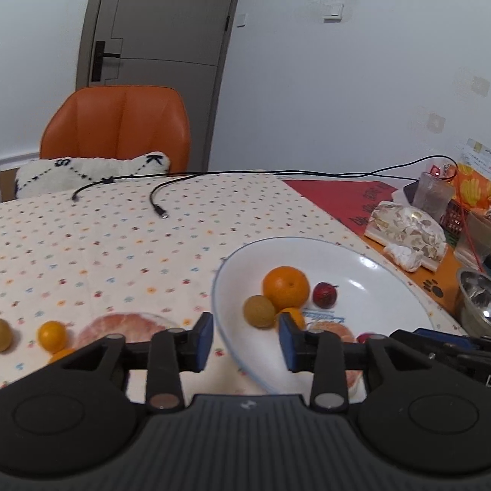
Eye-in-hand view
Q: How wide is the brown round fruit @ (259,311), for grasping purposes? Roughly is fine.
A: 3 cm, roughly.
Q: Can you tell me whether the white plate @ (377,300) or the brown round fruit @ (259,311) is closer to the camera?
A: It's the brown round fruit.
